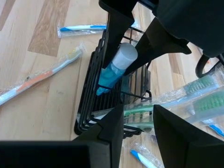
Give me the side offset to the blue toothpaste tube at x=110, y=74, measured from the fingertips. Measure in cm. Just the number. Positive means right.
-2.7
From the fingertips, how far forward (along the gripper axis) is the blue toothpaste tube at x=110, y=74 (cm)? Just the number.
7.3
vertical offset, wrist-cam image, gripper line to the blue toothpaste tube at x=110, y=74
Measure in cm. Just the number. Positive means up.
+0.5
